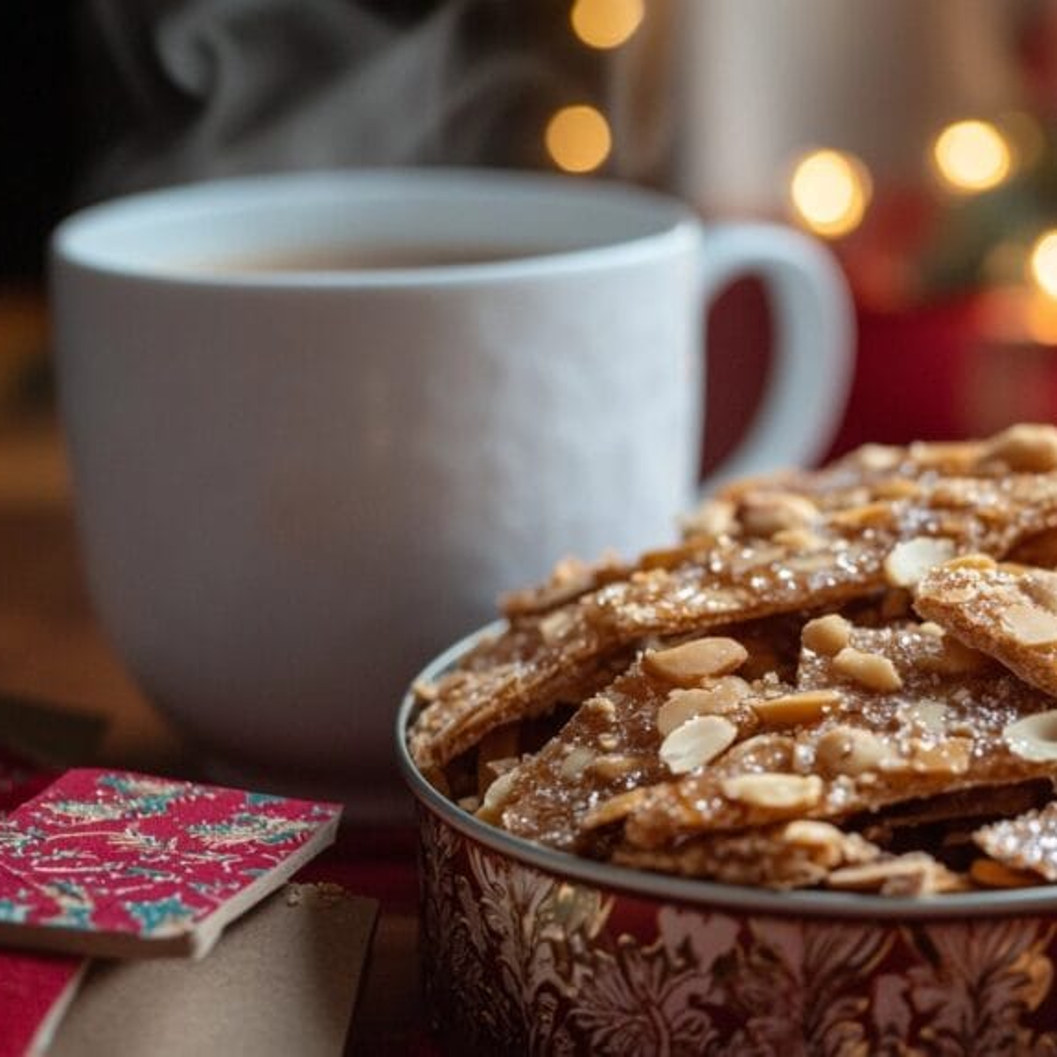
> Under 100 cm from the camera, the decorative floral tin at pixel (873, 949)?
Yes.
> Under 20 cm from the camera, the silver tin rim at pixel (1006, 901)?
No.
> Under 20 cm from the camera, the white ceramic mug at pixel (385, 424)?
No.
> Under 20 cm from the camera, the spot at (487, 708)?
No.
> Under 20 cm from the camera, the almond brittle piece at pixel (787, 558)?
No.
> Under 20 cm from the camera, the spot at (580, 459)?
No.
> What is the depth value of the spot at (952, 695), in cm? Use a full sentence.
From the lens, the spot at (952, 695) is about 43.5 cm away.
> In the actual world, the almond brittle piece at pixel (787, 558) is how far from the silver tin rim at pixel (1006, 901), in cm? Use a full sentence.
Going straight from the almond brittle piece at pixel (787, 558) to the silver tin rim at pixel (1006, 901) covers 9.0 cm.
